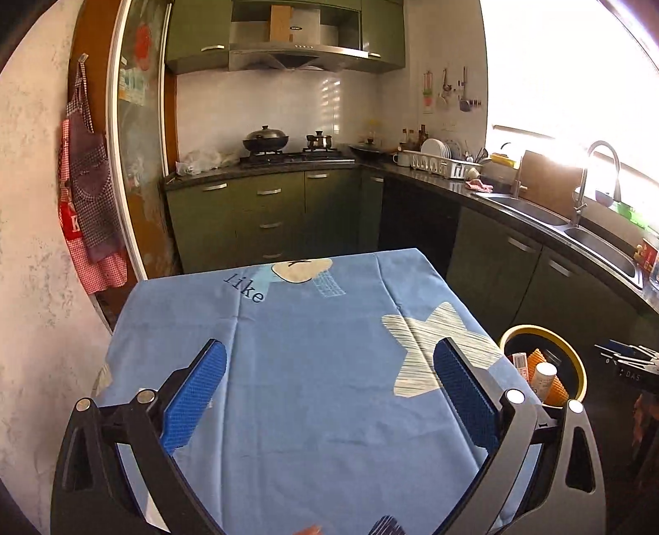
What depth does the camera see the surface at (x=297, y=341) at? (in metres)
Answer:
0.355
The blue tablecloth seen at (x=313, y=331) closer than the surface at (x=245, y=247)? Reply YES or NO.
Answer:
YES
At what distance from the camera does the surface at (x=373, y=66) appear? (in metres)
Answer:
1.574
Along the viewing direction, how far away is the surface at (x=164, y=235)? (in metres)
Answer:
1.259
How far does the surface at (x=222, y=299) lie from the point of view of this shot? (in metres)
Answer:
0.419
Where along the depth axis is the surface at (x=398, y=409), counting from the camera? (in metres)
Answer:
0.255
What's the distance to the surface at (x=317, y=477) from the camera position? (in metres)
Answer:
0.187
